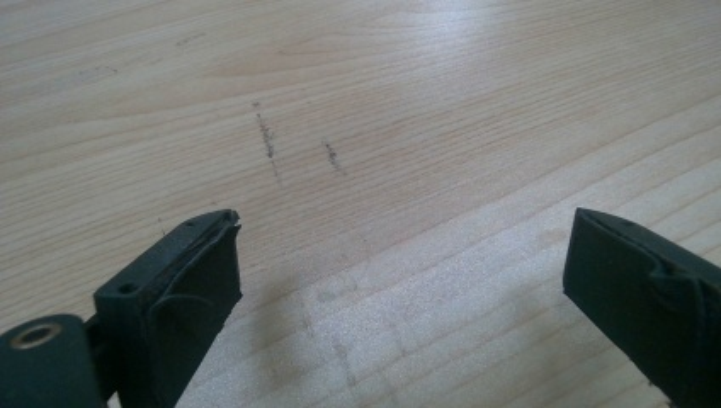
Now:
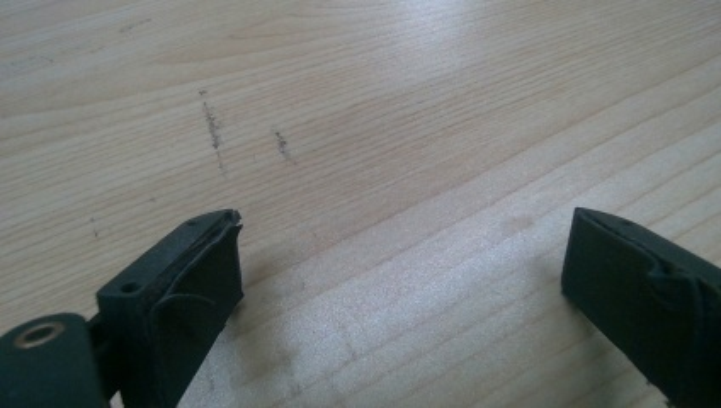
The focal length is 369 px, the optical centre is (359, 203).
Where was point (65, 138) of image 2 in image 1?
[131, 143]
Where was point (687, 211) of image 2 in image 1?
[712, 230]
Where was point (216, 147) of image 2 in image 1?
[271, 156]
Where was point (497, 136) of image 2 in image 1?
[532, 155]
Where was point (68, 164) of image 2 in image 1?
[135, 167]
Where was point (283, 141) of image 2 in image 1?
[332, 153]
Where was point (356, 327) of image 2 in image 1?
[405, 326]
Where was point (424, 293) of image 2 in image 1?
[467, 297]
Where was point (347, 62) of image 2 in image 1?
[391, 79]
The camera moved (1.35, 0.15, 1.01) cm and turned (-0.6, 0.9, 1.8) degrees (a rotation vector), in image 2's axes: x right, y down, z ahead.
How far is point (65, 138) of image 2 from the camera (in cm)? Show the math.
In image 1: (131, 143)
Lens distortion: small
Corrected for the turn = (131, 143) rotated by (0.6, -0.9, -1.8) degrees = (121, 146)
Parallax in x = 121 − 65 = 56 px
Pixels from centre = 121 − 359 = -238 px
Depth = (focal length × move right − pixels from centre × move ahead) ÷ parallax = (369 × 1.35 − (-238) × 1.01) ÷ 56 = (498.15 − (-240.38)) ÷ 56 = 738.53 ÷ 56 = 13.2 cm
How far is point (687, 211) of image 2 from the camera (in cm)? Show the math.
In image 1: (712, 230)
Lens distortion: small
Corrected for the turn = (712, 230) rotated by (0.6, -0.9, -1.8) degrees = (701, 215)
Parallax in x = 701 − 687 = 14 px
Pixels from centre = 701 − 359 = 342 px
Depth = (focal length × move right − pixels from centre × move ahead) ÷ parallax = (369 × 1.35 − 342 × 1.01) ÷ 14 = (498.15 − 345.42) ÷ 14 = 152.73 ÷ 14 = 10.9 cm
